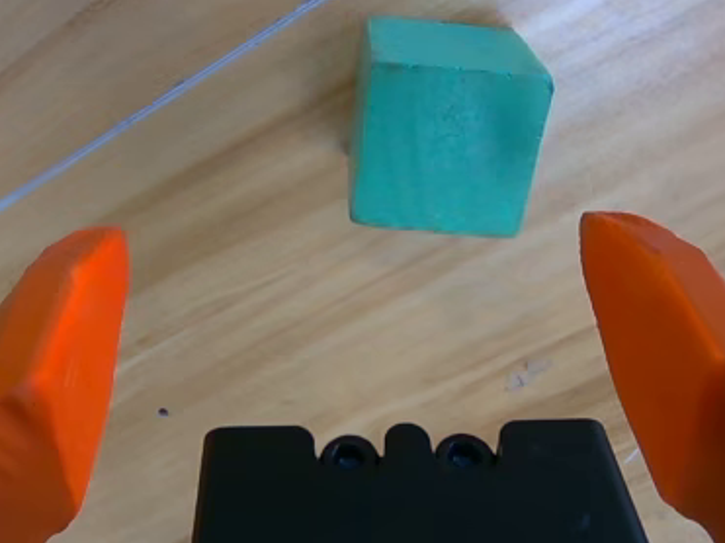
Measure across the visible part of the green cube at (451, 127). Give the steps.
Real size ≈ 4.2 cm
Opposite edges: (356, 119), (543, 136)
Size in pixels = √((543 - 356)² + (136 - 119)²) = 188 px
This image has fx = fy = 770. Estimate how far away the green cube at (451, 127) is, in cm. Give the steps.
Distance = focal length · real size / size in pixels = 770 · 4.2 / 188 = 17.2 cm
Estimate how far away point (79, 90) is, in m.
0.212
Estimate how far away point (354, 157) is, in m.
0.186
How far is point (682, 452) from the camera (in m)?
0.103
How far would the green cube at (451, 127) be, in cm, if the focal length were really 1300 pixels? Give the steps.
Distance = focal length · real size / size in pixels = 1300 · 4.2 / 188 = 29.0 cm
